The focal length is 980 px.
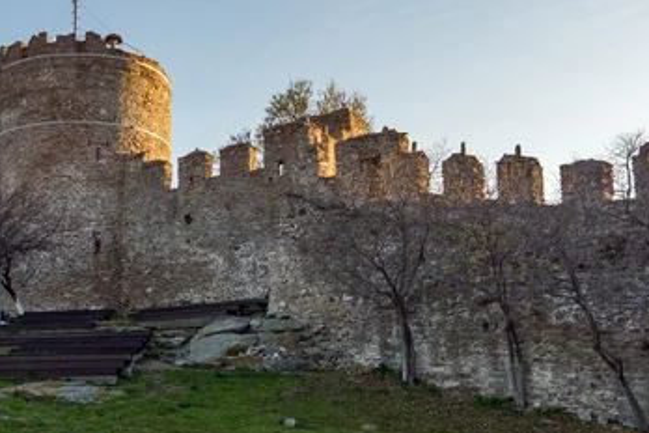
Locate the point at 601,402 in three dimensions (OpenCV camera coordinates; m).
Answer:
(5.18, 3.47, 18.40)

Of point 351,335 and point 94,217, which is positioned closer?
point 351,335

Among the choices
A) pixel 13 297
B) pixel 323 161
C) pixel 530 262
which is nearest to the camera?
pixel 530 262

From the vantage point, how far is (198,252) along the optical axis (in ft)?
93.7

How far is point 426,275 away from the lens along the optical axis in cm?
2126

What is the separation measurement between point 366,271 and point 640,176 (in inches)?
248

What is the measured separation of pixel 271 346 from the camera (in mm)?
21913

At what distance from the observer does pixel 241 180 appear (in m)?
27.9

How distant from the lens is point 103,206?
3104 cm

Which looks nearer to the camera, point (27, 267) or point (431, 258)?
point (431, 258)

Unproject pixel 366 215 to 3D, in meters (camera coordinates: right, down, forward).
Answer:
(0.94, -0.02, 21.93)

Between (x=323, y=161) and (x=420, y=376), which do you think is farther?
(x=323, y=161)

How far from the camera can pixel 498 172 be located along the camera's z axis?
2082cm

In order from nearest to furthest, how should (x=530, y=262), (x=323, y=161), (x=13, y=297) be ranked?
(x=530, y=262)
(x=323, y=161)
(x=13, y=297)

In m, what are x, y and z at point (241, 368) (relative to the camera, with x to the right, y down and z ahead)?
(-1.80, 3.30, 21.25)

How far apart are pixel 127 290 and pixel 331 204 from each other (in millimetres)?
9642

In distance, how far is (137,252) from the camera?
30.2 m

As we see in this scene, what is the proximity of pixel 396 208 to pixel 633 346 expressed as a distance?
5599 mm

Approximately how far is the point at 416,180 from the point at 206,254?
8689 mm

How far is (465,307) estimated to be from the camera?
2053cm

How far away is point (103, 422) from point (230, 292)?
11.7 metres

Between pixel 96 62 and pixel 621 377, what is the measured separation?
21.2 metres

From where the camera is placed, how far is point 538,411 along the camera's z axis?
18.3 metres
